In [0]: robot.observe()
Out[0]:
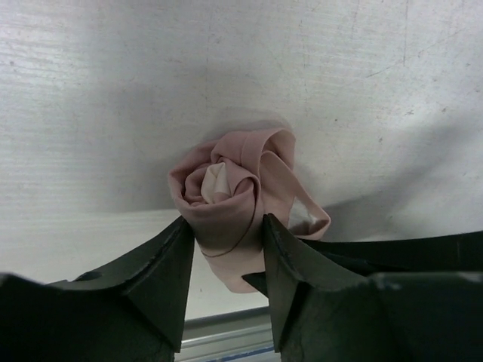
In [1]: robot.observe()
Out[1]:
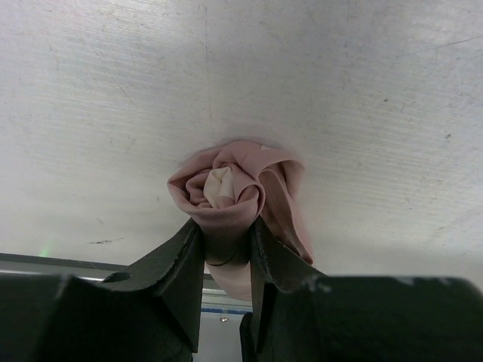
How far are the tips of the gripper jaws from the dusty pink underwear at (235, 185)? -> 2.9 cm.
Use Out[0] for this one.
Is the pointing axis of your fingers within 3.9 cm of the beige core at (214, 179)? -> Yes
